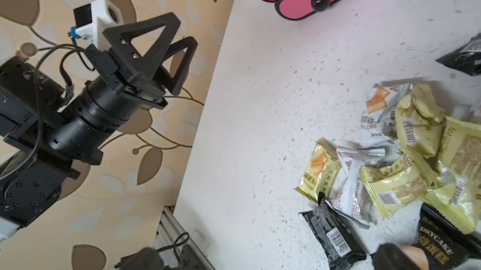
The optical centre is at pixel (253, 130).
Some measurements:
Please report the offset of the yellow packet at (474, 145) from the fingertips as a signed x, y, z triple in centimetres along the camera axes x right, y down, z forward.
18.0, -3.5, 10.8
